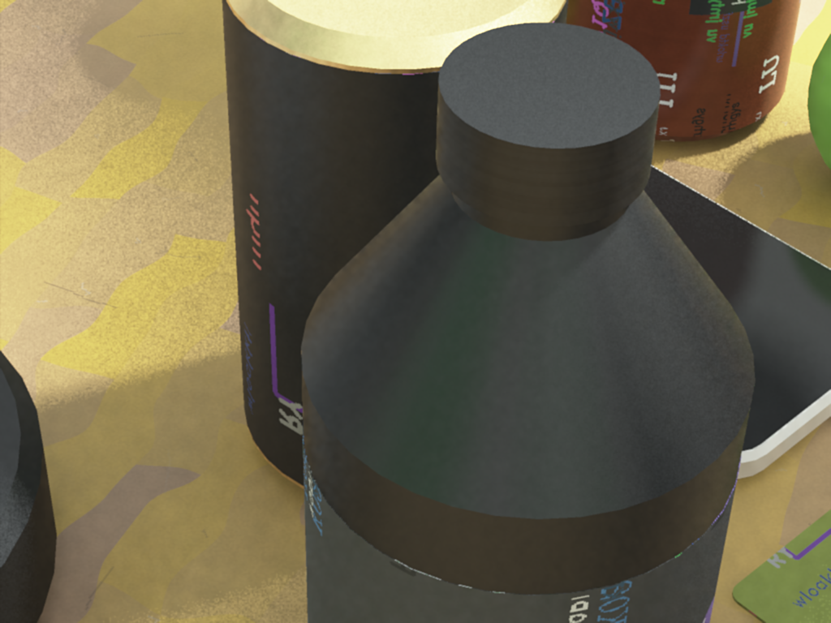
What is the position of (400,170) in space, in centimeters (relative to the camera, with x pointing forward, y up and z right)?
(35.0, 2.6, -0.3)

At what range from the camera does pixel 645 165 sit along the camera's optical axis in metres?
0.256

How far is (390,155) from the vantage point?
0.348m

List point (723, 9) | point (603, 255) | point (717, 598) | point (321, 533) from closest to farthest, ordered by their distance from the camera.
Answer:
1. point (603, 255)
2. point (321, 533)
3. point (717, 598)
4. point (723, 9)

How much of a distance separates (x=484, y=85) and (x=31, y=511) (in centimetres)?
16.0

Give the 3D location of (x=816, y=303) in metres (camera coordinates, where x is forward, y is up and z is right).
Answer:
(0.458, 0.002, 0.097)

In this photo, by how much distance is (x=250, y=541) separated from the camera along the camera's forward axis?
408mm

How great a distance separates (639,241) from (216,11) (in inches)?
12.79

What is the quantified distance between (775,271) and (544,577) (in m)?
0.214

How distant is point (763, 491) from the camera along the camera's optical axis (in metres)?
0.422

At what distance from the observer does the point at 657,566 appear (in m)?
0.277

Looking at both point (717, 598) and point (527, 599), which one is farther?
point (717, 598)

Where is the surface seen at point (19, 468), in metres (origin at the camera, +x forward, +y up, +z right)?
(0.375, -0.031, -0.078)

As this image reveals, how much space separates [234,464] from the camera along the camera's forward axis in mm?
425

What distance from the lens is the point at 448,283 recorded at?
0.262 meters

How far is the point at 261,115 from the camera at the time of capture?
1.165 ft

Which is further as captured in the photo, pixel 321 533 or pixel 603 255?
pixel 321 533

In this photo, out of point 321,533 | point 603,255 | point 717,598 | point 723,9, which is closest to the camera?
point 603,255

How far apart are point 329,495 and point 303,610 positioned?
0.380 feet

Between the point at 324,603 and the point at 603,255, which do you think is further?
the point at 324,603

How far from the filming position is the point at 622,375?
262mm

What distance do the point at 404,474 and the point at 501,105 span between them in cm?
5.4

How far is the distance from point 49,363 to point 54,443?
2.7 cm
